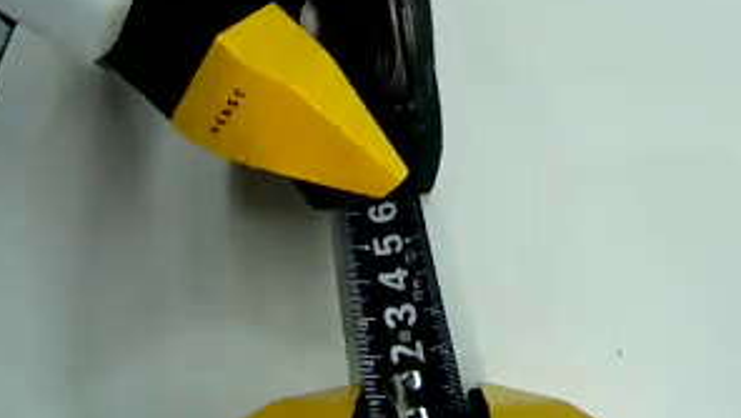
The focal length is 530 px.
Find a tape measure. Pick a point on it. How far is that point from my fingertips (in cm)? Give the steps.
Where the fingertips would meet: at (422, 382), depth ≈ 12.5 cm
Tape measure: at (399, 336), depth ≈ 12.3 cm
Forward = object depth − fingertip depth = 12.3 − 12.5 = -0.2 cm
Right of the fingertips ≈ -0.6 cm
Down from the fingertips ≈ -1.4 cm
Total distance = √(forward² + right² + down²) = √((-0.2)² + (-0.6)² + (-1.4)²) = 1.5 cm
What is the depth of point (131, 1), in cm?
8.9
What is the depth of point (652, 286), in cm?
13.7
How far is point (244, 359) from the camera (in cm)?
13.4
